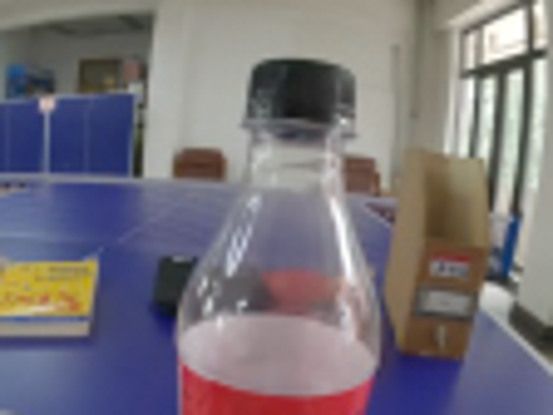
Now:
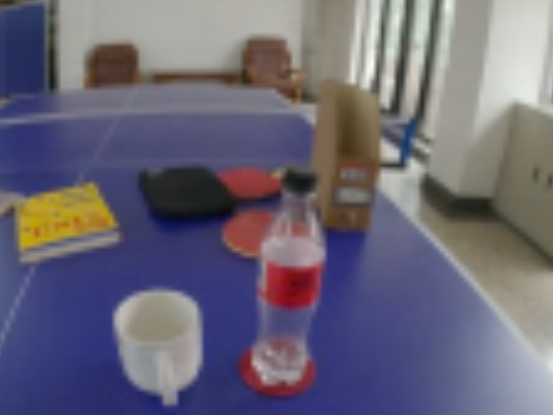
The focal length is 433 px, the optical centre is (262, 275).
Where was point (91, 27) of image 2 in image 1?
[180, 128]
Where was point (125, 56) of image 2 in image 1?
[213, 163]
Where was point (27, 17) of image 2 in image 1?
[115, 106]
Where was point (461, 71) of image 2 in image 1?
out of view
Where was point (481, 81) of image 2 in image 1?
out of view
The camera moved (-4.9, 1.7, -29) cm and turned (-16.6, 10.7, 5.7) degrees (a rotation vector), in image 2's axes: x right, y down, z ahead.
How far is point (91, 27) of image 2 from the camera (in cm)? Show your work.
In image 1: (180, 128)
Lens distortion: too large to triangulate
Depth by eye ~ 506.9 cm
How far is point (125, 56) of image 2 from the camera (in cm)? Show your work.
In image 1: (213, 163)
Lens distortion: too large to triangulate
Depth by eye ~ 509.8 cm
